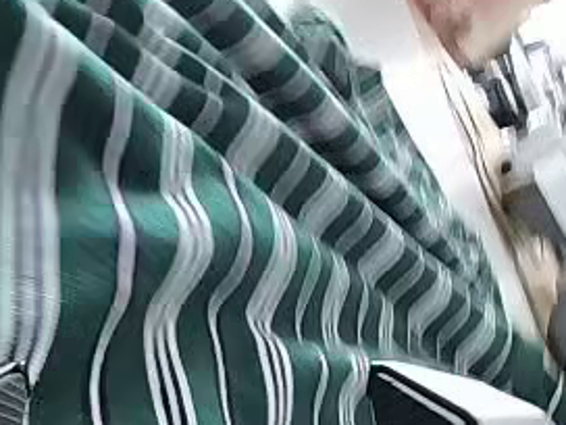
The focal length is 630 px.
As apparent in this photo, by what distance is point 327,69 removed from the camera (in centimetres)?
37.7

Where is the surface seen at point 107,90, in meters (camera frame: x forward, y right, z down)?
(0.138, -0.037, -0.025)

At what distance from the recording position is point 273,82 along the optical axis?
27.8 cm

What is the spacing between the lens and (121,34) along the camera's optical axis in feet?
0.63

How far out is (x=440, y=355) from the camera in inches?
11.98

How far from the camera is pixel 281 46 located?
0.28 m

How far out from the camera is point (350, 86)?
393 mm

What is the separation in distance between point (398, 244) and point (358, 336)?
62mm

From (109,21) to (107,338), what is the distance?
10.5cm

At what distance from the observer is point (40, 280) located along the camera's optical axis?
0.11 m

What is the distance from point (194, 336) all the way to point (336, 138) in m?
0.18

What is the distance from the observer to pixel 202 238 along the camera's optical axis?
0.15 m

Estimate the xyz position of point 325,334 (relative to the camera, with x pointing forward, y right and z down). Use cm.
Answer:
(20.7, 1.4, 4.0)

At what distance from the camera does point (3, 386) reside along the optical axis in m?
0.08

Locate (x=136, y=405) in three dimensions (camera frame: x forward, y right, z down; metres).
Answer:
(0.124, -0.030, 0.039)
